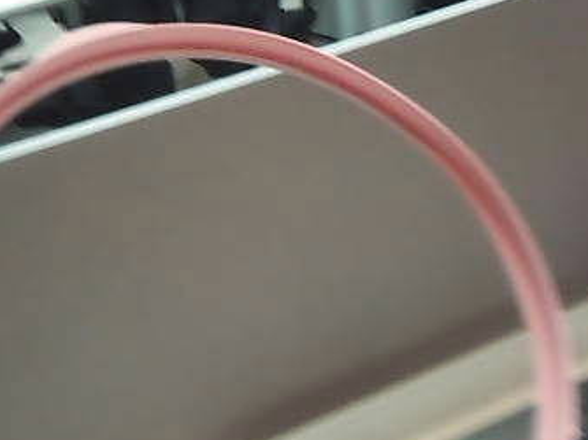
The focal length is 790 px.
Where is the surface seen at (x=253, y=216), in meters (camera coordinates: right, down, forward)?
(-0.030, -0.003, 0.585)

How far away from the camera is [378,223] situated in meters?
0.645

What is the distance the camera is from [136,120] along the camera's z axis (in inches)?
20.19

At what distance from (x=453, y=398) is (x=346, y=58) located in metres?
0.327

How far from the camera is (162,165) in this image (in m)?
0.534

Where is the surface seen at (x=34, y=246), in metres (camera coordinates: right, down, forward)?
(-0.171, 0.017, 0.511)

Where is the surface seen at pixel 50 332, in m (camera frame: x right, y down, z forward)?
(-0.171, 0.079, 0.541)

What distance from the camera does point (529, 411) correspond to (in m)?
0.728

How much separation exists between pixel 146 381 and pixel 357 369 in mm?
198

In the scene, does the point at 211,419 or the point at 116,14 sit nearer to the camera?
the point at 211,419

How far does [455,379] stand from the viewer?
713mm

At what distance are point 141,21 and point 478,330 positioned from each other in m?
2.457

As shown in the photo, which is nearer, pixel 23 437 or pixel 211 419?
pixel 23 437

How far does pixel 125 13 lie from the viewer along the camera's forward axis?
283.9cm

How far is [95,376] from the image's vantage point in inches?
22.61

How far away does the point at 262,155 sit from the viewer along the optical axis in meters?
0.568

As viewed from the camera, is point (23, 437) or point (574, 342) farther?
point (574, 342)

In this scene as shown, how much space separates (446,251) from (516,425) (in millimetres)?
166

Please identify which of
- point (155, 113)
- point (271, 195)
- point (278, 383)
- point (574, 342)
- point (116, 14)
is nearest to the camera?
point (155, 113)

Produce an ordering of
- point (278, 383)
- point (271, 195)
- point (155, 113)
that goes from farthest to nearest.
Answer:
point (278, 383), point (271, 195), point (155, 113)

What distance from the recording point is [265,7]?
3.541m

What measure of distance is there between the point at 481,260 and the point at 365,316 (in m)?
0.118

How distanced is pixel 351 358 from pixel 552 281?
216 millimetres
